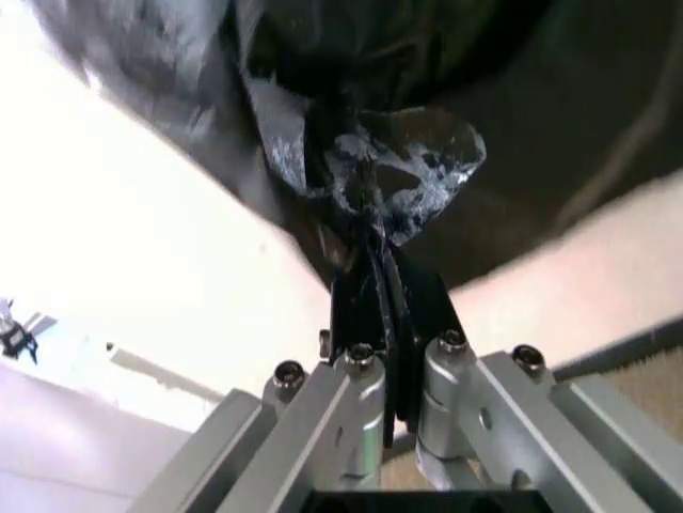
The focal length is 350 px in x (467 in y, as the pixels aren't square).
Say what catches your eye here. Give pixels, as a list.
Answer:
- garbage bag (400, 171)

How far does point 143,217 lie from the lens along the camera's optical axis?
324 millimetres

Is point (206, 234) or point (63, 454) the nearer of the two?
point (206, 234)

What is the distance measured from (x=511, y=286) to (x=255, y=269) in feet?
0.934

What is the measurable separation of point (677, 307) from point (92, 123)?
2.027 feet

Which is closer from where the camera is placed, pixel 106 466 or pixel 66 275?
pixel 66 275

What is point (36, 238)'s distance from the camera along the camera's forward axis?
1.121ft

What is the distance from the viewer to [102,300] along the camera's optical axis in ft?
1.336

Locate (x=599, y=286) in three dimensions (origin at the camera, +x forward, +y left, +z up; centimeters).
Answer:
(38.5, -29.4, -2.3)

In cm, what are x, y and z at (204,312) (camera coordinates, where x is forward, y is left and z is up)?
(42.4, 16.2, -4.9)

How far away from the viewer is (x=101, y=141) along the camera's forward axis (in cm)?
27.4

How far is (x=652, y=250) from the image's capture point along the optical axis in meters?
0.348

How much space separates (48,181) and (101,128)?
7.8 cm

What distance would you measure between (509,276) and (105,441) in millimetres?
1043

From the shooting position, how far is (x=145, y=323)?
0.436 meters

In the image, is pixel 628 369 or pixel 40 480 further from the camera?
pixel 40 480

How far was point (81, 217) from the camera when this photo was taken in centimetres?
32.5

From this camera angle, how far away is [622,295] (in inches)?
15.54
